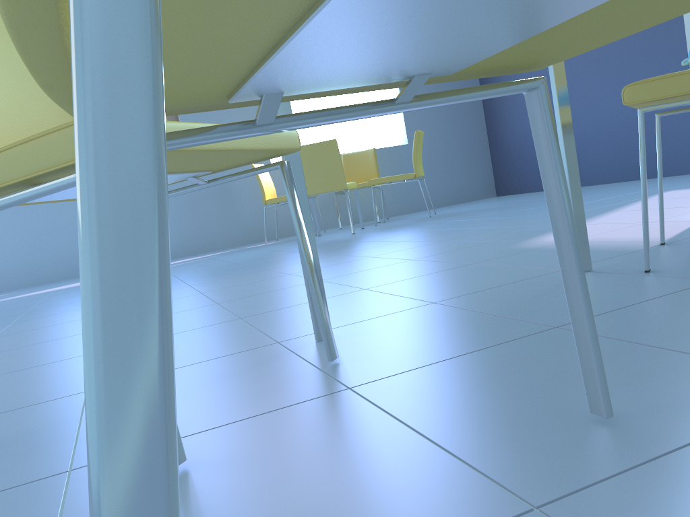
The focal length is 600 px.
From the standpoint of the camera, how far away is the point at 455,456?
22.0 inches

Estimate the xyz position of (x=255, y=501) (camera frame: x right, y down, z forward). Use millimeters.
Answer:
(-80, 218, 537)

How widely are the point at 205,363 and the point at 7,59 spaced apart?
606 mm

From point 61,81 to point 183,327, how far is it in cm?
131

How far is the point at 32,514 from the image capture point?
59 centimetres

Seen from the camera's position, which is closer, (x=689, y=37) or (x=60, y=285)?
(x=689, y=37)

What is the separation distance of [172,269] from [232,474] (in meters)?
3.51

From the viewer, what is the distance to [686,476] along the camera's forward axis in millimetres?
455

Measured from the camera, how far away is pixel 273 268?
109 inches

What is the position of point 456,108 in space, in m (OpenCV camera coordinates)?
(1.19, -1.61, 6.39)

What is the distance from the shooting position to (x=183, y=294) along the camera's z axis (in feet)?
7.66

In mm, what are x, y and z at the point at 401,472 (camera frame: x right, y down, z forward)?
(52, 195, 542)

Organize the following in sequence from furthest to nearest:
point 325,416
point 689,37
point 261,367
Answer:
point 689,37
point 261,367
point 325,416

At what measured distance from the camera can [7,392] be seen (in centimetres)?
115

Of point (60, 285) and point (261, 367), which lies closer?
point (261, 367)

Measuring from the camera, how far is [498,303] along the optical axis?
46.4 inches

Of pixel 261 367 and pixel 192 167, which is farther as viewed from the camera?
pixel 261 367

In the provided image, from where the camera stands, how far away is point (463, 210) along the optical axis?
4.94m

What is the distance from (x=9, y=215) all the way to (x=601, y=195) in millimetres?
4540

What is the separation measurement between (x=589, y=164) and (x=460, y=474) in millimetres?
5252

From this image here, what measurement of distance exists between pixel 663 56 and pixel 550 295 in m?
4.05

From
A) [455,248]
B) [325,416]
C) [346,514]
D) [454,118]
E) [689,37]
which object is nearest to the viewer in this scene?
[346,514]

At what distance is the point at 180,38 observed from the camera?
0.82 ft
